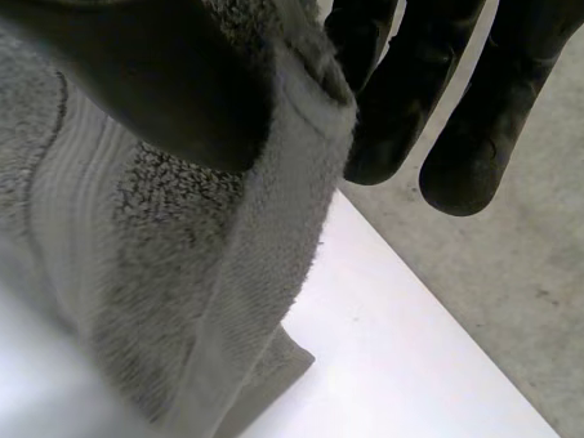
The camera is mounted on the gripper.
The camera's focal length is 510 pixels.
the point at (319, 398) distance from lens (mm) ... 375
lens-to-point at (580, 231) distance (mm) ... 581
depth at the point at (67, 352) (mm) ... 270
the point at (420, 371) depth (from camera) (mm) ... 504
